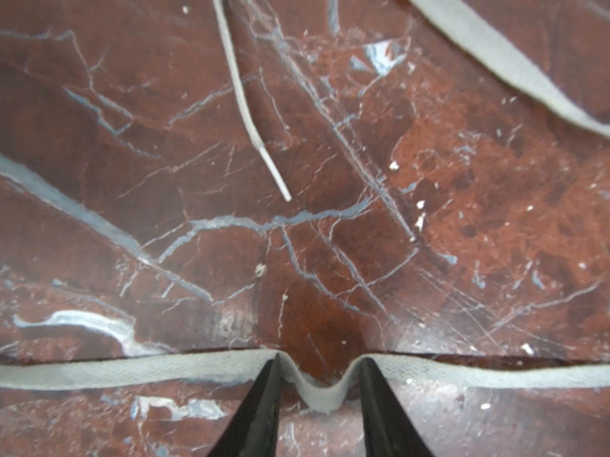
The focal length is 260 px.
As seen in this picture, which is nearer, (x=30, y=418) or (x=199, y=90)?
(x=199, y=90)

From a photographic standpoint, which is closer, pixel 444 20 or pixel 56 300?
pixel 444 20

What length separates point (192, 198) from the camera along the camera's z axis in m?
0.093

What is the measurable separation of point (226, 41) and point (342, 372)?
11.6 centimetres

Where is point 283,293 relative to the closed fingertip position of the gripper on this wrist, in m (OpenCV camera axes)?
(-0.013, -0.028, 0.001)

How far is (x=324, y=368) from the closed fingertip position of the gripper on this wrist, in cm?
0.4

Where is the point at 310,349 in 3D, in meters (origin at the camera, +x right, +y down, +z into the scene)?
(0.002, 0.042, 0.097)

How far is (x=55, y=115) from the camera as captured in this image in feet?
0.308

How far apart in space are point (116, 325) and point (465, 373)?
0.133 m

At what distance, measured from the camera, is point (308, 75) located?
85mm

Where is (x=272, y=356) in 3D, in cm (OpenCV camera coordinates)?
(-1.2, 4.5, 9.8)

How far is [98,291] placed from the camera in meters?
0.101

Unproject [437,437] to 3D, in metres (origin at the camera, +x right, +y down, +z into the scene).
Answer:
(0.052, 0.076, 0.097)

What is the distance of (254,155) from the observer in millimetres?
90

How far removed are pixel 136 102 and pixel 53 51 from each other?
1.23 inches

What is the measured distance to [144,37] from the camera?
0.088 metres

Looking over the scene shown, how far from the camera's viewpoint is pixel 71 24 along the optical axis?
90 millimetres

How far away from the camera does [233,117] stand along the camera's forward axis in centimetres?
8.9

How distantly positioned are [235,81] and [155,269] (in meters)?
0.069

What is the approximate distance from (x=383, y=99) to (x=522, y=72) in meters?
0.044

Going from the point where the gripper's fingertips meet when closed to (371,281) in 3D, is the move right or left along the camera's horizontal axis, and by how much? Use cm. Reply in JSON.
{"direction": "right", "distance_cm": 1.9}

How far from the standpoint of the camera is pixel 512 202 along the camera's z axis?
0.275ft

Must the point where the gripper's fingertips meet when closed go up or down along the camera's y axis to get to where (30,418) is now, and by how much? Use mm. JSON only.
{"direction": "down", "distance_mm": 21}

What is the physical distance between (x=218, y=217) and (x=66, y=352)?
80 millimetres
